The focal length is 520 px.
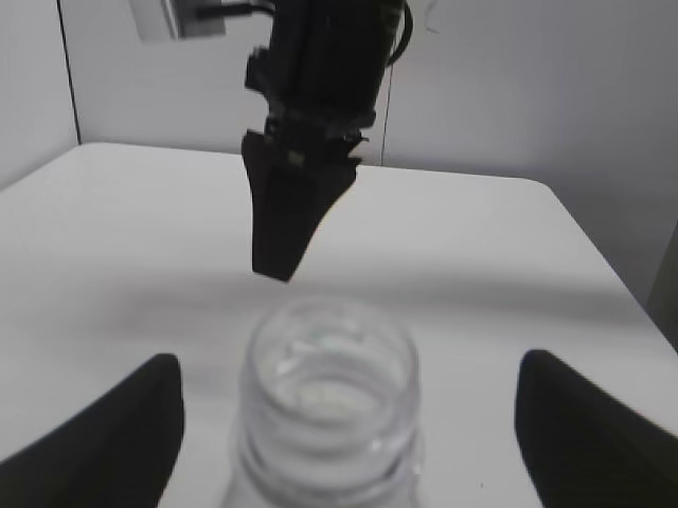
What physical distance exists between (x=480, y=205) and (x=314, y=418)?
35.5cm

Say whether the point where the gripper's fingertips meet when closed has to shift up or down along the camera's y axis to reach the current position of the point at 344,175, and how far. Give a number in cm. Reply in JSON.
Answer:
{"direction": "up", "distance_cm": 7.0}

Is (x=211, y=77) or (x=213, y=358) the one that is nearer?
(x=213, y=358)

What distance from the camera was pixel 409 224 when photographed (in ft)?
1.702

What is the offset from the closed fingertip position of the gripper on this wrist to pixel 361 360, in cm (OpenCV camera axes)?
(1.2, 4.5, 21.8)

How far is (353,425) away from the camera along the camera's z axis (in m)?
0.289

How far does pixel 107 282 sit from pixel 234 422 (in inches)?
6.99

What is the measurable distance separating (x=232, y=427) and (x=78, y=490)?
0.221m

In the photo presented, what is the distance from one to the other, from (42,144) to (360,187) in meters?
0.376

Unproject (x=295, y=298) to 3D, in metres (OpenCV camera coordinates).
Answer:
(-0.033, 0.047, 0.394)

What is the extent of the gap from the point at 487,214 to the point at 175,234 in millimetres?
317

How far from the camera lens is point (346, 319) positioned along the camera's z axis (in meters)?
0.375

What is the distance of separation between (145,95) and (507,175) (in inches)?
18.52

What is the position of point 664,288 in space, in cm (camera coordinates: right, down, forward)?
(44.7, 7.1, 72.2)

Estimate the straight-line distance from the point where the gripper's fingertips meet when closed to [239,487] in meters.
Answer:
0.166

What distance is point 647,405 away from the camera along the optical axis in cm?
32.0

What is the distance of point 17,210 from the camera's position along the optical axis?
49.5 cm

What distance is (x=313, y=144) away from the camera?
0.892 ft

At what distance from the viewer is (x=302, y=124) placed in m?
0.267

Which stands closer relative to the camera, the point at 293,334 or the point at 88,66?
the point at 293,334

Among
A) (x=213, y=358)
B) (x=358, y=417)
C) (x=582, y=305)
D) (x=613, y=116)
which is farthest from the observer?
(x=613, y=116)

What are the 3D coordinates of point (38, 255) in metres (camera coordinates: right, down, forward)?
(-0.244, 0.015, 0.427)

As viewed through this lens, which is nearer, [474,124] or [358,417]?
[358,417]

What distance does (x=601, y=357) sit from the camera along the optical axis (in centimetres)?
35.8

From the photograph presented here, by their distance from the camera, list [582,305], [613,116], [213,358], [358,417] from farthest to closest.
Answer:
[613,116] → [582,305] → [213,358] → [358,417]

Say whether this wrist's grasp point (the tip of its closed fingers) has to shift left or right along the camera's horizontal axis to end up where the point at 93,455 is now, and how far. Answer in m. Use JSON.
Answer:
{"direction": "left", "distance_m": 0.040}

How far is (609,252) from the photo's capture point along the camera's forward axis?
27.75 inches
